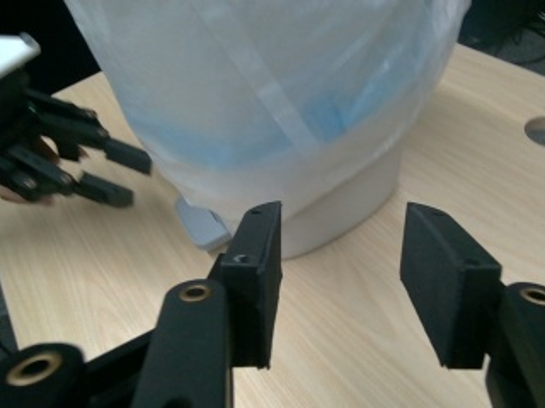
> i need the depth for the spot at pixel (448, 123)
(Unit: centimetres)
About 39.2 cm.
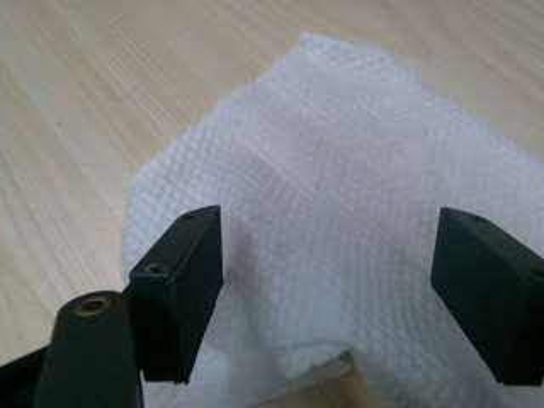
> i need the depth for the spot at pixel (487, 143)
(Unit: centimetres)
About 12.4 cm.
